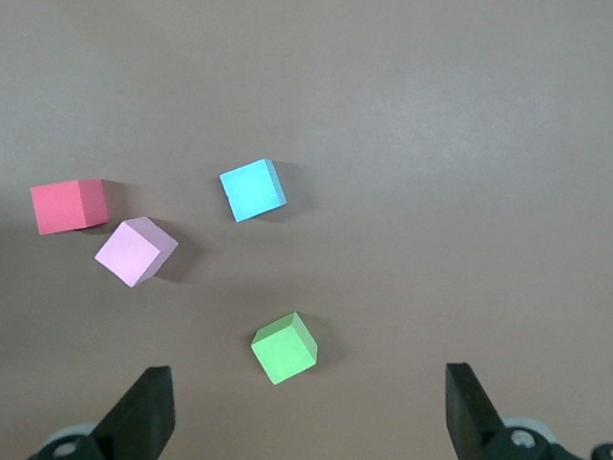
If detections are sorted by top-left-origin y in descending order, which comes first, the green block near <284, 346> or the pink block near <138, 248>? Return JSON.
Answer:
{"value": "the green block"}
If the image were rotated by two quarter turns, would the pink block near <138, 248> sit on the left or right? Return JSON.
Answer:
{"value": "right"}
If a horizontal line swept down the image from its top edge, which would it touch first, the pink block near <138, 248> or the green block near <284, 346>? Return JSON.
Answer:
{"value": "the pink block"}
With a horizontal ruler's zero at the left edge of the photo, which has the larger reading, the pink block near <138, 248> or the green block near <284, 346>? Return JSON.
Answer:
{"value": "the green block"}
